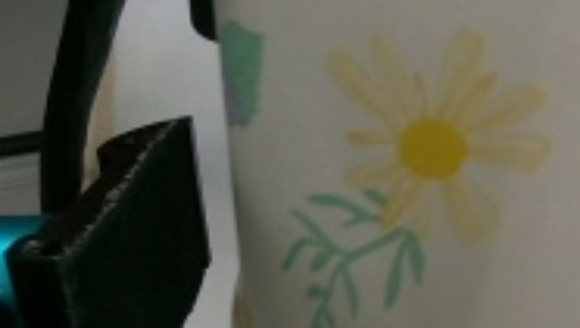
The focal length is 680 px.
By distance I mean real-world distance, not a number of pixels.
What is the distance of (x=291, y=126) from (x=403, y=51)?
0.62 inches

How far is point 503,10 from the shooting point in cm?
6.4

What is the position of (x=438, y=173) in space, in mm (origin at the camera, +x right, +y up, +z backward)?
(16, -1, -71)

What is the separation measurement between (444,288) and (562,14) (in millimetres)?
32

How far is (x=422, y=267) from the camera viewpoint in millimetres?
74

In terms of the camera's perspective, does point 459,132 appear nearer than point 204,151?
Yes

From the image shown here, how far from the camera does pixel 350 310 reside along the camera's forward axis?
0.079 metres

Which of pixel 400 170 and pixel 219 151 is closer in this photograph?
pixel 400 170

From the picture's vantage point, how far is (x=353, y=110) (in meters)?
0.072

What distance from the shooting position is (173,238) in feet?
0.337

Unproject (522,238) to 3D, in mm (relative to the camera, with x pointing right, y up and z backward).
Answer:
(25, -8, -70)

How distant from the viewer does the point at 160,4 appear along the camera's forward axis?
1.510 feet

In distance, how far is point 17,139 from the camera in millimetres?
1506

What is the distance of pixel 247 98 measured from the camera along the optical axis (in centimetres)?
8.1

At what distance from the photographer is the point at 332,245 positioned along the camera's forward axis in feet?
0.255

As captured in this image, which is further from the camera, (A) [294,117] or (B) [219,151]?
(B) [219,151]

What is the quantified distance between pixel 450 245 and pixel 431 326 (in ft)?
0.033

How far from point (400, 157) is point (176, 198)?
45 mm

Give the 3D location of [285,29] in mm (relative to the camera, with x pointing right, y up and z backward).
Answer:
(0, 14, -74)

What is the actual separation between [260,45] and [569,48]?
33 mm
